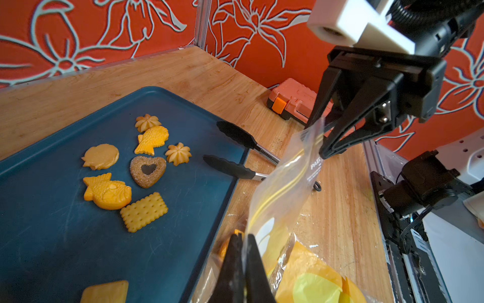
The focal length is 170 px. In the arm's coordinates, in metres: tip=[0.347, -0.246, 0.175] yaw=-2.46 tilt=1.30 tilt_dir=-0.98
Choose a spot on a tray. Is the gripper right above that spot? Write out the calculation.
Tray: at (52, 236)
Going straight down, the gripper lands at: (204, 292)
Gap right in the picture ≈ -0.171 m
Gap up in the picture ≈ 0.036 m
Picture right, in the arm's axes = (cos(yaw), sin(yaw)) = (cos(-2.46), sin(-2.46)) = (-0.777, -0.630)
Picture up, in the arm's axes = (-sin(yaw), cos(yaw)) = (0.630, -0.777)
Move = gap right × picture right + gap up × picture up = -0.171 × (-0.777, -0.630) + 0.036 × (0.630, -0.777) = (0.156, 0.080) m
Goal = tip + move = (0.347, -0.246) + (0.156, 0.080) = (0.503, -0.166) m
Length of the move = √(0.156² + 0.080²) = 0.175 m
Lined up (within 0.02 m)? 0.175 ≥ 0.02, so no
